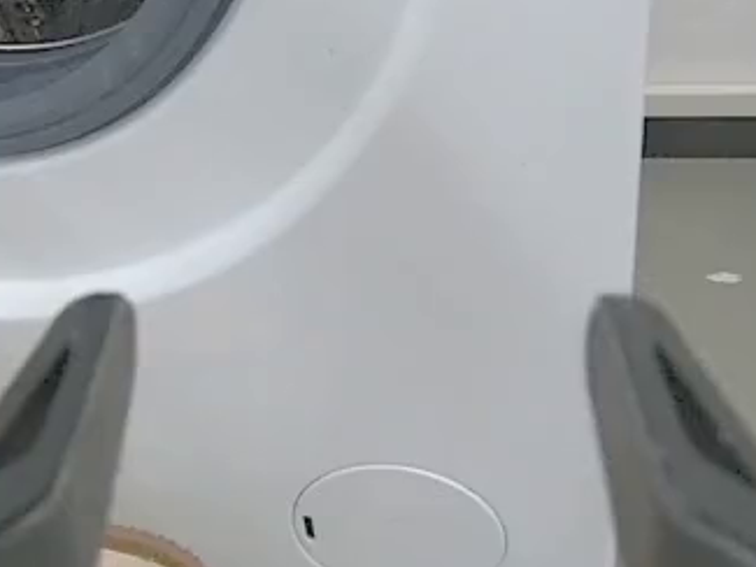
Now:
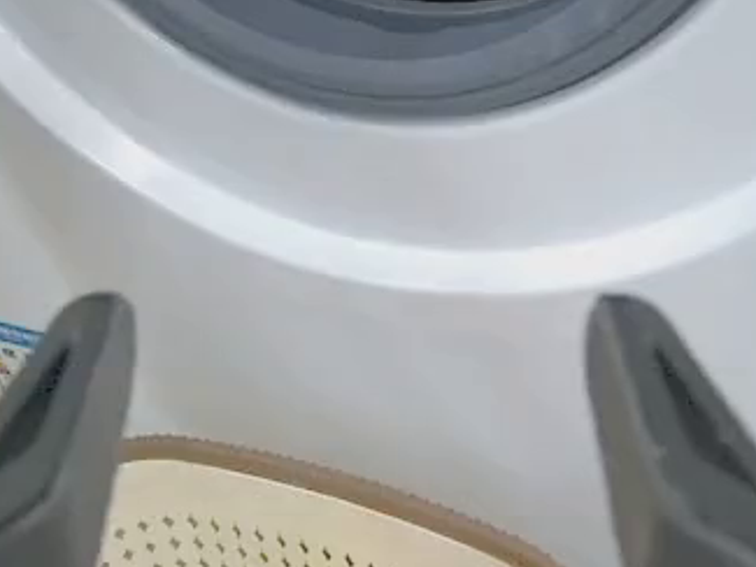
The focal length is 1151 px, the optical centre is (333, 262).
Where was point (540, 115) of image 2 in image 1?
[108, 141]
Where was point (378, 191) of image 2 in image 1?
out of view
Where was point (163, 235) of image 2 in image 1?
out of view
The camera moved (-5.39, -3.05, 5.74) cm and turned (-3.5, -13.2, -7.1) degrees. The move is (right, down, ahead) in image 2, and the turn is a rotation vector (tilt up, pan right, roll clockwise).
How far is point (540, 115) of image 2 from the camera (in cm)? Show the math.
In image 1: (108, 141)
Lens distortion: small
Without the rotation = (108, 141) rotated by (3.5, 13.2, 7.1) degrees = (395, 61)
Shift in x = 395 - 540 = -145 px
Pixels from centre = 395 - 333 = 62 px
Depth = (focal length · move right - pixels from centre · move ahead) / shift = (1151 · (-5.39) - 62 · 5.74) / (-145) = (-6203.89 - 355.88) / (-145) = -6559.77 / (-145) = 45.2 cm
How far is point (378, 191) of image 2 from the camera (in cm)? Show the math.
In image 1: out of view, so can't triangulate
Depth ≈ 51.2 cm
